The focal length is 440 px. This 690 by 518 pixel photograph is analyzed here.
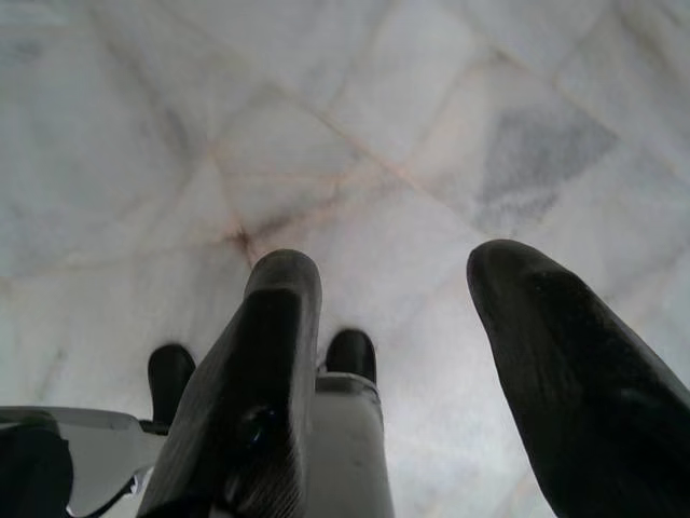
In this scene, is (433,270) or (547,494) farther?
(433,270)

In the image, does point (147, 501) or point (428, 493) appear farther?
point (428, 493)

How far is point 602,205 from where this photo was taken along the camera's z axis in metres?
0.654

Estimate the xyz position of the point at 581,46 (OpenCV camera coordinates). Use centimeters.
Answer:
(36.2, -32.0, 66.7)

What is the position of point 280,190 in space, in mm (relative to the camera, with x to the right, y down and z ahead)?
(-98, -96, 653)

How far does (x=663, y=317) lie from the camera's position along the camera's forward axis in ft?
2.128

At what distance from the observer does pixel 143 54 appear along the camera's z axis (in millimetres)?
666

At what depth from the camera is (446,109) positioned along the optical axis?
658 millimetres

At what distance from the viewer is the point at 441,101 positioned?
659 mm

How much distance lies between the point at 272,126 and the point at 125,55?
255mm

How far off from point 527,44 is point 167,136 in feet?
1.861

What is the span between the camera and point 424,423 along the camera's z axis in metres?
0.636

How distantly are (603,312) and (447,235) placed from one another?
23.30 inches

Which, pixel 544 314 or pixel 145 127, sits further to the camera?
pixel 145 127

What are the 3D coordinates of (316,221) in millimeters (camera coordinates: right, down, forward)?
(-44, -49, 650)

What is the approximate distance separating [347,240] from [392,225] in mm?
71

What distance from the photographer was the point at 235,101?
2.163 feet

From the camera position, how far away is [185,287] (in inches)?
25.53

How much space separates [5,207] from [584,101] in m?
0.894

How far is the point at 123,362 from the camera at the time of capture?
64.4cm

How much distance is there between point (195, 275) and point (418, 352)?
349 millimetres
